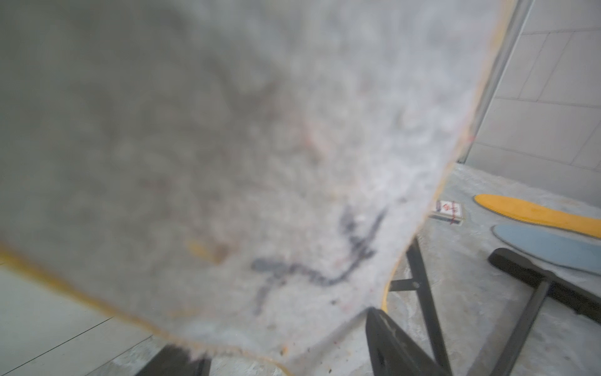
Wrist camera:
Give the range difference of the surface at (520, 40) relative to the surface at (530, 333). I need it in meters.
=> 0.255 m more distance.
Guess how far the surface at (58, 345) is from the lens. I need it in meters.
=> Close to 0.299 m.
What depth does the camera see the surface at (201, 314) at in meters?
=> The surface at (201, 314) sits about 0.067 m away.
